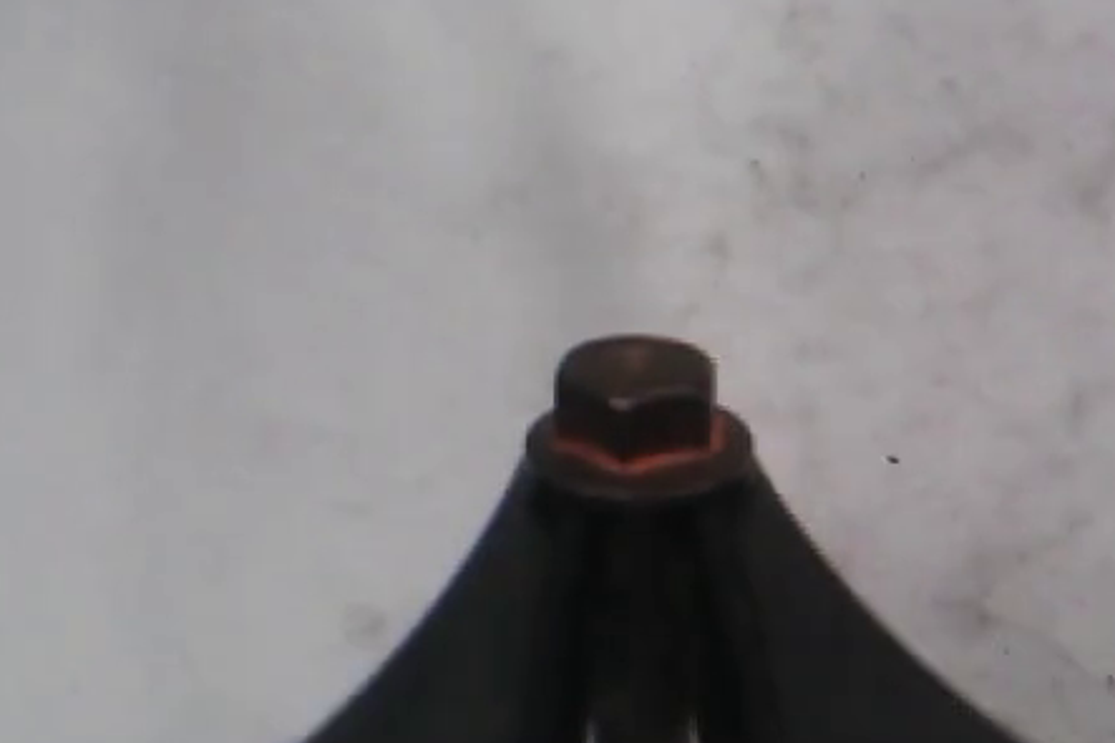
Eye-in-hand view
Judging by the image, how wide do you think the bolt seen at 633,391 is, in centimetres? 1.4
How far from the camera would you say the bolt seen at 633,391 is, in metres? 0.103
